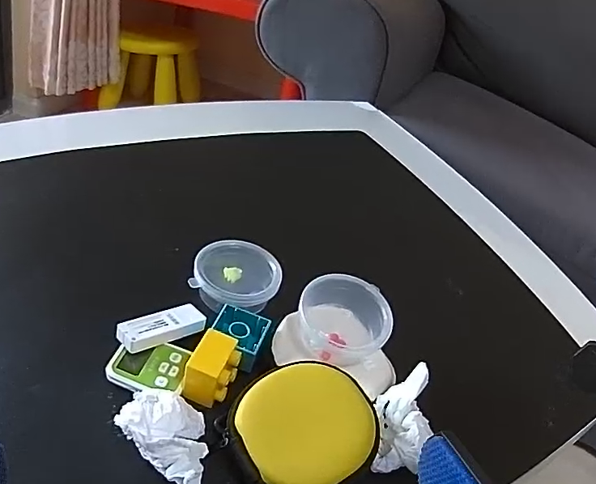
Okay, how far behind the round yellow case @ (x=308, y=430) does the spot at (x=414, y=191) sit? 309 millimetres
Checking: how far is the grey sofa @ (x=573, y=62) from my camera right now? 984 millimetres
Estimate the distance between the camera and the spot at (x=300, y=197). 476 millimetres
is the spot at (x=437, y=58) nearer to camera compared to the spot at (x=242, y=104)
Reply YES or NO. NO
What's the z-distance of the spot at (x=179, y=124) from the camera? 549 millimetres
